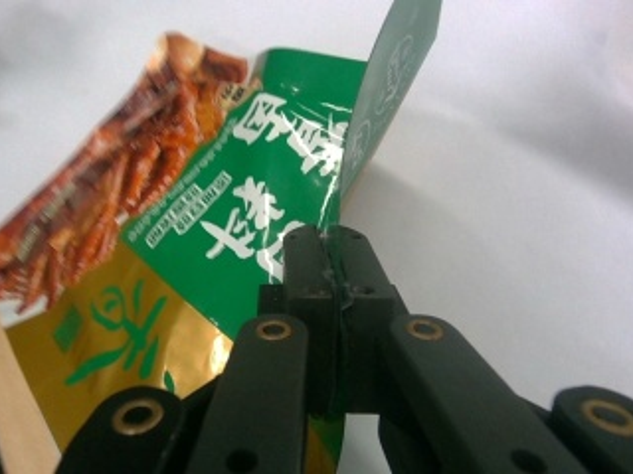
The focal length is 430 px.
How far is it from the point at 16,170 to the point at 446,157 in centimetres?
22.6

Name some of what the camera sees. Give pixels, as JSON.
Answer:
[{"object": "snack bag", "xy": [262, 216]}]

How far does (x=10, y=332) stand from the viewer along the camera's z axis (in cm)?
17.1

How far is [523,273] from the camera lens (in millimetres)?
148

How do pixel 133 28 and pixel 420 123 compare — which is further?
pixel 133 28

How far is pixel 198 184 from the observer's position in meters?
0.182

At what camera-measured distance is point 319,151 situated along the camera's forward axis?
0.184 metres

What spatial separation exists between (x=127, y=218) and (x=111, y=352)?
0.058 metres

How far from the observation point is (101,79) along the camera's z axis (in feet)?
0.818

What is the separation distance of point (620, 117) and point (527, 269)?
73 mm

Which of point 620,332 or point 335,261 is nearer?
point 335,261

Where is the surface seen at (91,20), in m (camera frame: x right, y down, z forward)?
(-0.155, -0.150, 0.284)

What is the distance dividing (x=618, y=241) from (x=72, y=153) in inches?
9.77

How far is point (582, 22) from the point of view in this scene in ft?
0.637

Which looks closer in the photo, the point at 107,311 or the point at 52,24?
the point at 107,311

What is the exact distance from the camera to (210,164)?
0.612 ft

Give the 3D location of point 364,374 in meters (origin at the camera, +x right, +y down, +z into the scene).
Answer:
(0.009, 0.025, 0.081)

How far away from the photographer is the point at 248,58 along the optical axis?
0.751ft
